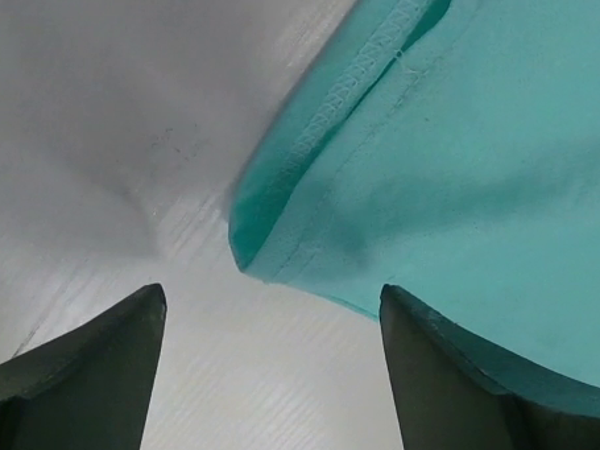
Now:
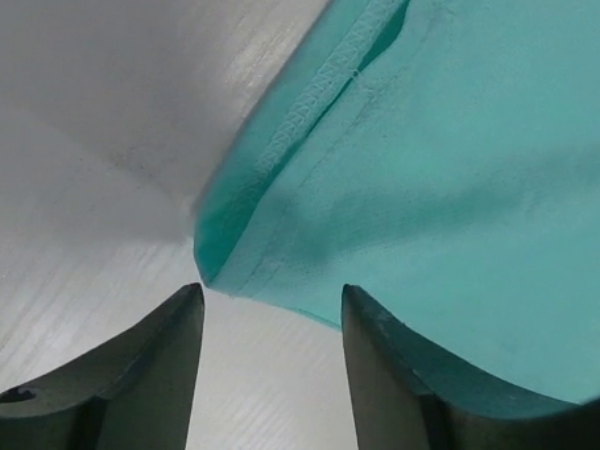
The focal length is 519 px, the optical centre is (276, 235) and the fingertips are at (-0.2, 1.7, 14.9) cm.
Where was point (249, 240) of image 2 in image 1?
[285, 226]
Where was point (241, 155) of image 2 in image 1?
[279, 138]
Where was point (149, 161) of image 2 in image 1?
[184, 143]
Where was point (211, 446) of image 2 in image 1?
[242, 431]
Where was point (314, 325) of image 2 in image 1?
[348, 313]
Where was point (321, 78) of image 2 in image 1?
[362, 58]
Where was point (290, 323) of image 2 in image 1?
[324, 311]
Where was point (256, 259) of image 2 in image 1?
[292, 244]
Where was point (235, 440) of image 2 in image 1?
[265, 426]
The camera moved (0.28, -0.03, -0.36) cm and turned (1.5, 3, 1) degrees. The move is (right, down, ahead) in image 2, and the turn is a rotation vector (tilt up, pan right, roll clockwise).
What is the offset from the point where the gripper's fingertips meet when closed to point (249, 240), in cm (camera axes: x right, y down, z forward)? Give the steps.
Match in image 1: (285, 226)
Lens distortion: small
With the camera's turn undone = (285, 226) rotated by (-1.5, -3, -1) degrees = (258, 240)
Disparity in x = 258 - 249 = 9 px, too small to triangulate
Depth by eye ~ 16.2 cm
Right of the camera = (x - centre x) * depth / focal length = (249 - 276) * 16.2 / 519 = -0.8 cm
Down from the camera = (y - centre y) * depth / focal length = (240 - 235) * 16.2 / 519 = 0.2 cm
Offset = (right, down, depth) - fingertips = (-0.8, 0.2, 16.2) - (-0.2, 1.7, 14.9) = (-0.6, -1.5, 1.3) cm
Is that point where the fingertips would close? no
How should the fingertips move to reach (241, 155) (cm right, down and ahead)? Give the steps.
Match in image 1: (279, 138)
Lens distortion: small
With the camera's turn undone = (279, 138) rotated by (-1.5, -3, -1) degrees = (250, 152)
Disparity in x = 250 - 241 = 9 px, too small to triangulate
Depth by eye ~ 15.2 cm
Right of the camera = (x - centre x) * depth / focal length = (241 - 276) * 15.2 / 519 = -1.0 cm
Down from the camera = (y - centre y) * depth / focal length = (155 - 235) * 15.2 / 519 = -2.3 cm
Offset = (right, down, depth) - fingertips = (-1.0, -2.3, 15.2) - (-0.2, 1.7, 14.9) = (-0.8, -4.0, 0.3) cm
Is that point where the fingertips would close? no
